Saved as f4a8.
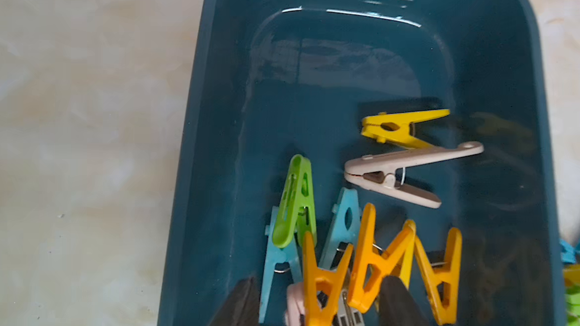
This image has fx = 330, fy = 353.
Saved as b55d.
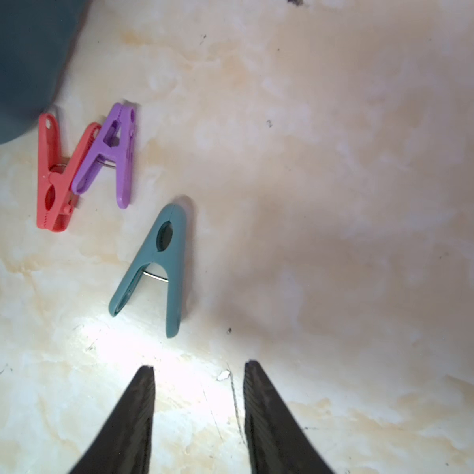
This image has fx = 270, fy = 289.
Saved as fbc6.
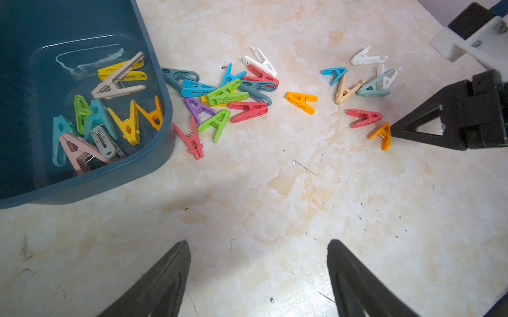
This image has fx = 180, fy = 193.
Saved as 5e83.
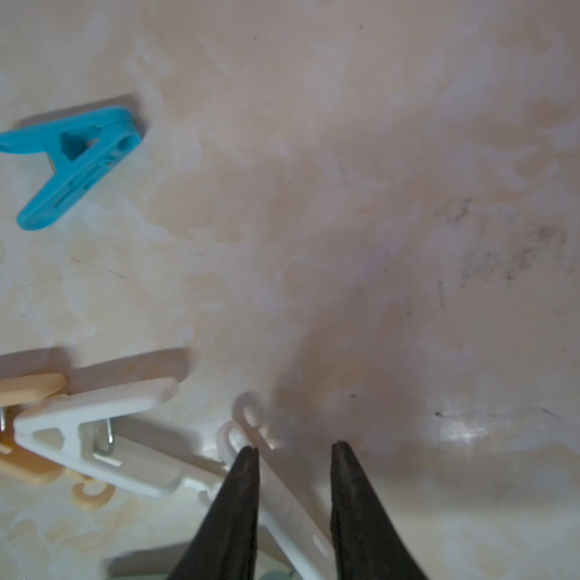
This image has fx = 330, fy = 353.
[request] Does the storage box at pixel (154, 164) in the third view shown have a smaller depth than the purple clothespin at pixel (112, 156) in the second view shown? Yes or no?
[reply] no
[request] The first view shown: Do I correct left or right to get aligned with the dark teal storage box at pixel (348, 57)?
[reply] right
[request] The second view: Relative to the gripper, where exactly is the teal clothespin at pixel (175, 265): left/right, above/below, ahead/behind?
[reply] left 0.5 inches; up 0.7 inches; forward 1.7 inches
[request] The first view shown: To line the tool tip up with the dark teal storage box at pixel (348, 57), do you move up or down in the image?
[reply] up
